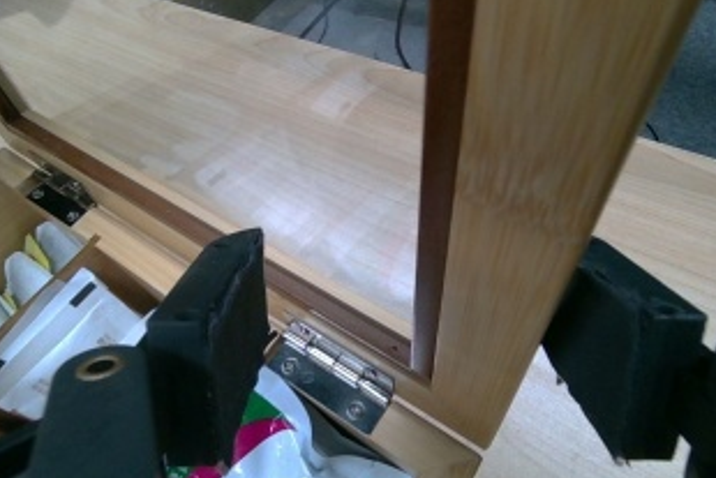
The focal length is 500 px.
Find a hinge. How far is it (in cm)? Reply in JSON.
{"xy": [333, 370], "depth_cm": 14.5}
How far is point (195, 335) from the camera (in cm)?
6.7
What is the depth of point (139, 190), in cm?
17.4
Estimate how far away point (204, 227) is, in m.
0.162
